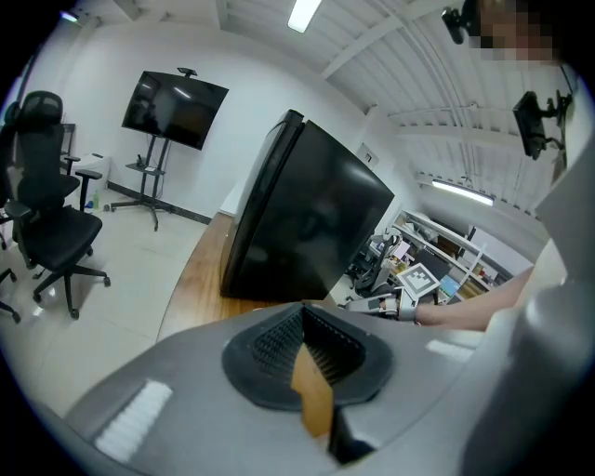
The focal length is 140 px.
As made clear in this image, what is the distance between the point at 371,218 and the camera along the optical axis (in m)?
0.386

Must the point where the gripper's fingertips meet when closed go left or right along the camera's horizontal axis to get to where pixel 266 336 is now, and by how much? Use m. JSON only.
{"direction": "left", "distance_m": 0.026}

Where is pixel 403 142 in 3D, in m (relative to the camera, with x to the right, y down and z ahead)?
(2.003, -1.809, 2.030)

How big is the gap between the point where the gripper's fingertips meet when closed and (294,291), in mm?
355

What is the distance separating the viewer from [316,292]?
1.576ft

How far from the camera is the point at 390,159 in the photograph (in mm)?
2094

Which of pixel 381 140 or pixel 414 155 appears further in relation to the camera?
pixel 414 155

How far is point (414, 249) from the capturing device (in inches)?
107.41

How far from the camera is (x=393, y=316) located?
0.709 ft

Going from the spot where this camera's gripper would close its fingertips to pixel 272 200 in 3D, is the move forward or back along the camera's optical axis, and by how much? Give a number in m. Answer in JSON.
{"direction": "forward", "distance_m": 0.165}

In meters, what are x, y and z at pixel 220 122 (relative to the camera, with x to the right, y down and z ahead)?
(-0.942, -1.369, 1.271)

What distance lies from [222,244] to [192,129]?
147.9 centimetres

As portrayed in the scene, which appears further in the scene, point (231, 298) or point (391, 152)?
point (391, 152)

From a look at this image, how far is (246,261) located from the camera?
32.8 centimetres

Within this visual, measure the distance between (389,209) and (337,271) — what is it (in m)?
3.020

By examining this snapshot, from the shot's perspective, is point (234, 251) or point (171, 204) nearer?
point (234, 251)

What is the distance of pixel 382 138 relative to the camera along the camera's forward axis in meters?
1.866

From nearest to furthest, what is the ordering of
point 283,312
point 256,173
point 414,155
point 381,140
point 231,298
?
1. point 283,312
2. point 256,173
3. point 231,298
4. point 381,140
5. point 414,155

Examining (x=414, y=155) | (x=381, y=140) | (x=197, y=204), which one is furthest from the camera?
(x=414, y=155)

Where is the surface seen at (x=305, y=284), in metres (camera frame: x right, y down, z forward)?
(0.018, 0.153, 0.438)

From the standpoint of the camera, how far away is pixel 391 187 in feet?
8.218

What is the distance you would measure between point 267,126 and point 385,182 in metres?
2.226

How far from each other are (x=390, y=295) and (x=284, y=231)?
263mm

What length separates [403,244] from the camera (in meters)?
2.501

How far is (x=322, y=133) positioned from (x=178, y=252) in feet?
5.483

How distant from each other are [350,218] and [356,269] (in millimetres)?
2563

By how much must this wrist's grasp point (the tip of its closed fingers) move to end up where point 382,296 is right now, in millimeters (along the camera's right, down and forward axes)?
(158, 66, 136)
